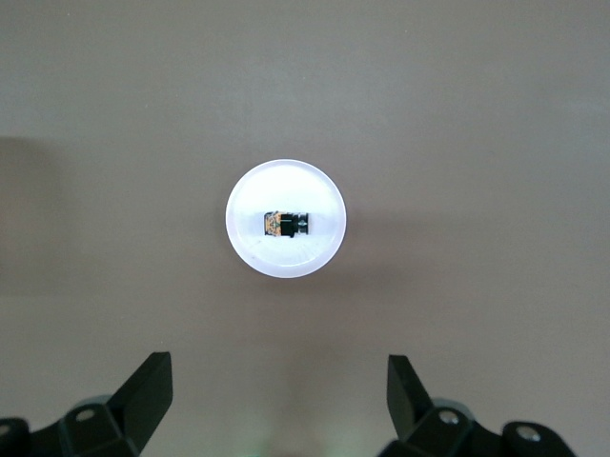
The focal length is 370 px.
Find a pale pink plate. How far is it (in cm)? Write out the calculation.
Position in the image: (251, 250)
Opposite edges: (226, 218), (346, 218)
Span in the image = 346 - 226 = 120 px
Actual span ≈ 18.6 cm
Distance from the camera = focal length · actual span / span in the image = 370 · 18.6 / 120 = 57.4 cm
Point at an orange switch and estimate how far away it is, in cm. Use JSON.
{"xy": [288, 225], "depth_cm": 56.0}
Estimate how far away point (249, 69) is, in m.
0.540
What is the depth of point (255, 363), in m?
0.637
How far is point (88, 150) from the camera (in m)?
0.567
